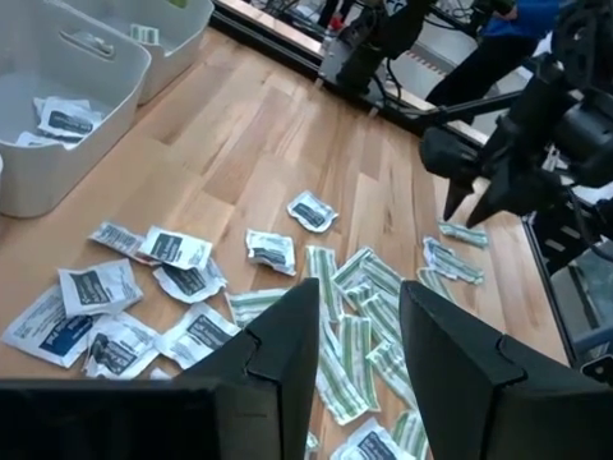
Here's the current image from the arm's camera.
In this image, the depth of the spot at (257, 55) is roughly 69.6cm.
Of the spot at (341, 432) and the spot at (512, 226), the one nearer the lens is the spot at (341, 432).
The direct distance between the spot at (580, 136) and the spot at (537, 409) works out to 41.8cm.
